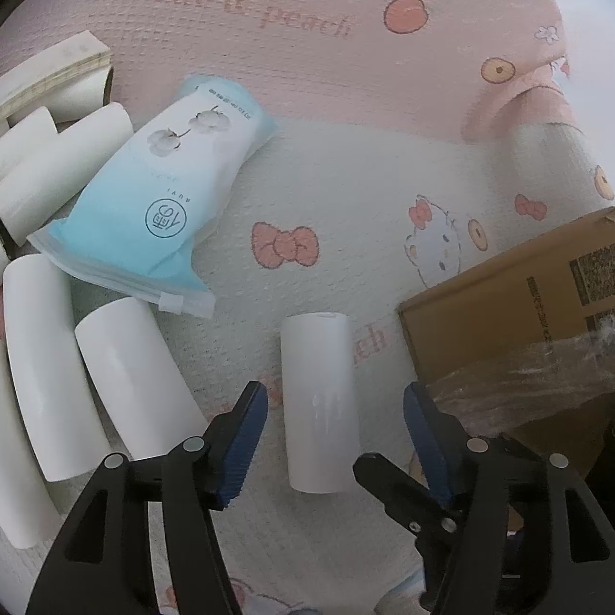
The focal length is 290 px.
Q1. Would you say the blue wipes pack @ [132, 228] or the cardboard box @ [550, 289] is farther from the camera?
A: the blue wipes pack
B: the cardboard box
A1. B

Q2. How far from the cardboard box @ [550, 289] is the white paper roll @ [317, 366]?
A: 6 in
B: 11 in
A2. A

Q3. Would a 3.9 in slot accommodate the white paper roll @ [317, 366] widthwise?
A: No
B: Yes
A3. B

